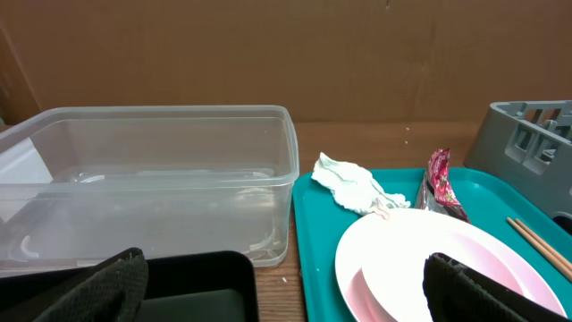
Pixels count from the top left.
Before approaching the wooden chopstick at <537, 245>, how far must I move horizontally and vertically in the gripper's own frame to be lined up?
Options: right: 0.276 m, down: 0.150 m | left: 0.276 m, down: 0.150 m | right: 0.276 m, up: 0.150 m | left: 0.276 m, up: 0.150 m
right: 0.276 m, down: 0.150 m
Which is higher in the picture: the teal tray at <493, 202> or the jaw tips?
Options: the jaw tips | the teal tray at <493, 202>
the teal tray at <493, 202>
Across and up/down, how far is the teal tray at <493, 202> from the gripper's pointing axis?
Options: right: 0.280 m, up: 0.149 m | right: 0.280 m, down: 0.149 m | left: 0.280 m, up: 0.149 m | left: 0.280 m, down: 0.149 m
right: 0.280 m, down: 0.149 m
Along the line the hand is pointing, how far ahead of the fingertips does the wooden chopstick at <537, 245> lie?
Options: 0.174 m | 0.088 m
0.174 m
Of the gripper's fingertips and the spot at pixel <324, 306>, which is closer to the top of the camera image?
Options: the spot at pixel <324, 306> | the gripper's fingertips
the gripper's fingertips
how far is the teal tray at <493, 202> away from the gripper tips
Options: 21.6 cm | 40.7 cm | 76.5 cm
40.7 cm
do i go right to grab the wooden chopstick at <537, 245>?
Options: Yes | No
Yes
